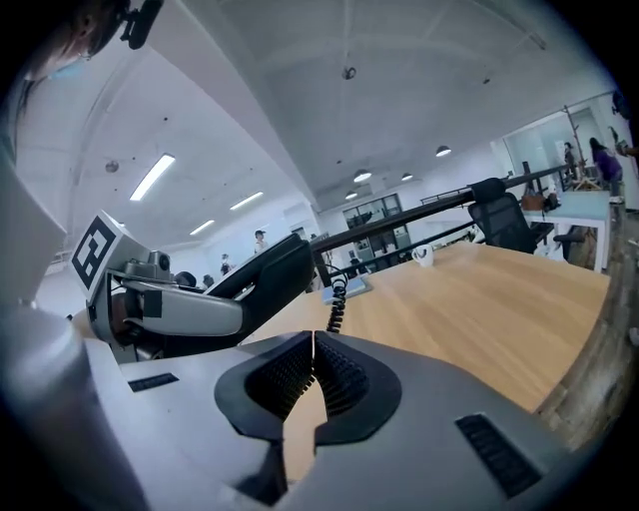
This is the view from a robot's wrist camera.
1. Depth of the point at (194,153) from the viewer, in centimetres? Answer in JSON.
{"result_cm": 217.9}
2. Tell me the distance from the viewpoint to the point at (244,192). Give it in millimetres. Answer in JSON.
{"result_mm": 4377}
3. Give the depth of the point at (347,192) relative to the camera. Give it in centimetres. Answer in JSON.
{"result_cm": 585.0}
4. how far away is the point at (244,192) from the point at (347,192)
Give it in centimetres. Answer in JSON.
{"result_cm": 393.0}
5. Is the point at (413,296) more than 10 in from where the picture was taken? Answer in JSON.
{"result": true}
